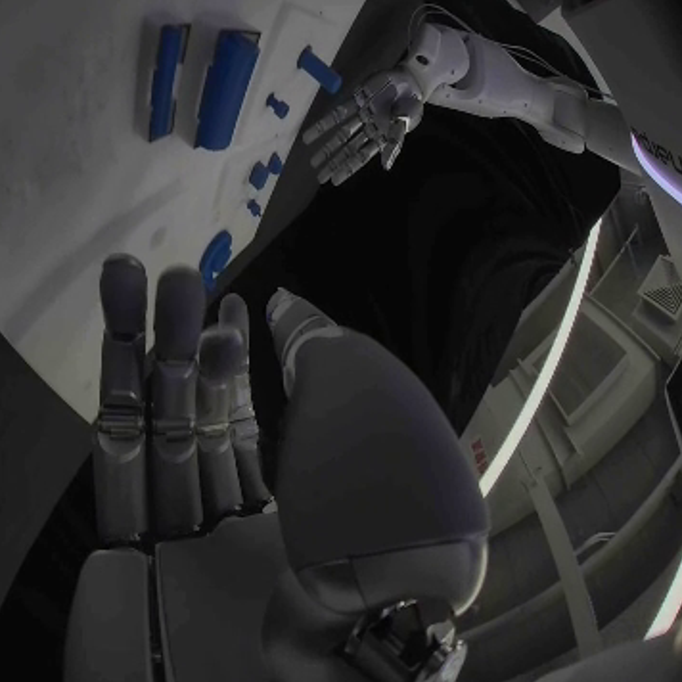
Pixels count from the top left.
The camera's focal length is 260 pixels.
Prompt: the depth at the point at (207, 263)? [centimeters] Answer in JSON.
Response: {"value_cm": 29}

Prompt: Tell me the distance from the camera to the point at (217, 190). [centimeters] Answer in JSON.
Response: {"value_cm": 23}

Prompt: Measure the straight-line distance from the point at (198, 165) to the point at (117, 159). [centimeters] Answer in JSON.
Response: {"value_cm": 9}

